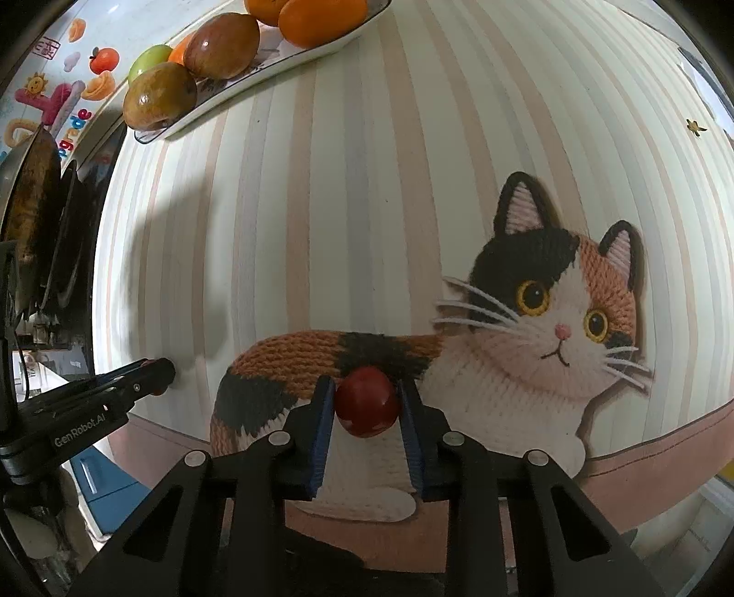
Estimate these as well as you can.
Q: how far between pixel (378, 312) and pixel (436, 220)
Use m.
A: Around 0.053 metres.
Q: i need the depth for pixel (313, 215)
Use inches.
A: Around 5.7 inches.
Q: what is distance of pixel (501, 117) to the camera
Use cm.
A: Around 11.9 centimetres.
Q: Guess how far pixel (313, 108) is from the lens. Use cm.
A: Around 14.9 centimetres.
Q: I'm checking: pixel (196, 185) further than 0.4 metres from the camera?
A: No.
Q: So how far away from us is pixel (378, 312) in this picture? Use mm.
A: Around 135 millimetres.
